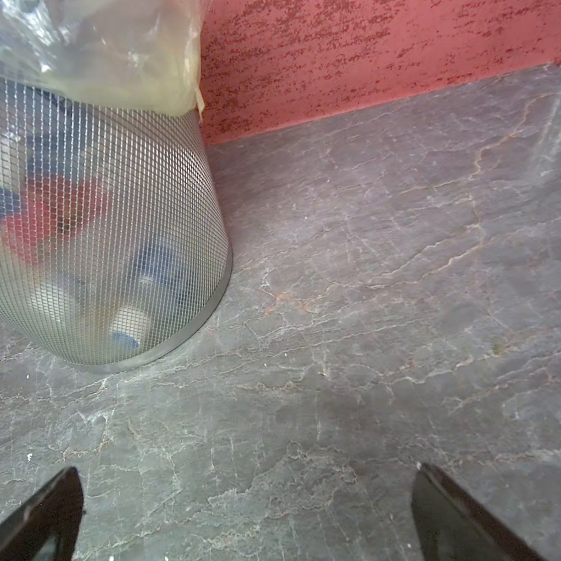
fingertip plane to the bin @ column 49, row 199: 12.7 cm
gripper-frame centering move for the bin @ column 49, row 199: 10.4 cm left; 4.7 cm up
